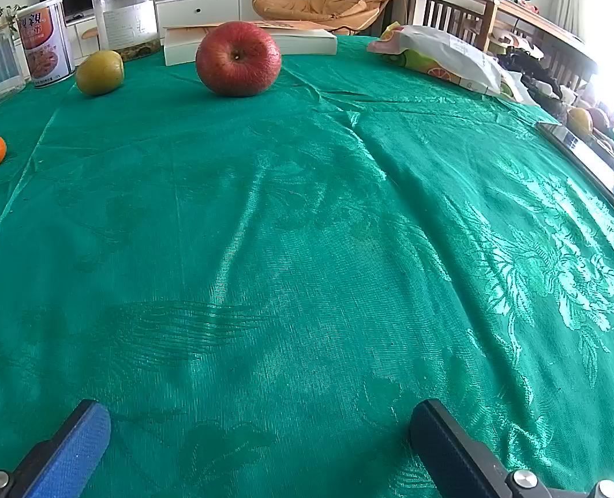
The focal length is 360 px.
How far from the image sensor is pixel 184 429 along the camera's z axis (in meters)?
0.098

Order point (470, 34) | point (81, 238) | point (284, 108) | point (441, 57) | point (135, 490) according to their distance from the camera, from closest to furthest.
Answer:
point (135, 490), point (81, 238), point (284, 108), point (441, 57), point (470, 34)

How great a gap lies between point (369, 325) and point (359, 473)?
57mm

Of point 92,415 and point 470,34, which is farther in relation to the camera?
point 470,34

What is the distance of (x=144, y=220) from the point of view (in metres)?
0.164

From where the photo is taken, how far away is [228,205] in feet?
0.573

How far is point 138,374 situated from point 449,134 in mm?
276

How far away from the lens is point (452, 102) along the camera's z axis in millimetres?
329

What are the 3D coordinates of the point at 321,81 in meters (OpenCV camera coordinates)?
(0.018, -0.162, 0.317)

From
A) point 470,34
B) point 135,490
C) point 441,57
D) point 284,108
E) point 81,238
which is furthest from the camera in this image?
point 470,34

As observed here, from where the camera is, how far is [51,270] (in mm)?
137

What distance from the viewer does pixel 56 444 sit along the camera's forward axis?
0.064 m

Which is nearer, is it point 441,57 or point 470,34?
point 441,57

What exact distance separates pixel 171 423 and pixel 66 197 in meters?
0.154

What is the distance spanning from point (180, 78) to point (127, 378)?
31.0 centimetres

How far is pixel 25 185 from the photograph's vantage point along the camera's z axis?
183mm

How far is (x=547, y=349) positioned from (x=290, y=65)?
0.346 m

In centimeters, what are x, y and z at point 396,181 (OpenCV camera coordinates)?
(5.3, -4.1, 20.5)

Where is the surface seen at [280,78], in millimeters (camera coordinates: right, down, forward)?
(-21, -164, 313)

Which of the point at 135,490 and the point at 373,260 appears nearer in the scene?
the point at 135,490

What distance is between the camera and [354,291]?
14.5 centimetres

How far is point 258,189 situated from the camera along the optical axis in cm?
18.6

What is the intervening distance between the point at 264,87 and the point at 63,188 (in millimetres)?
169
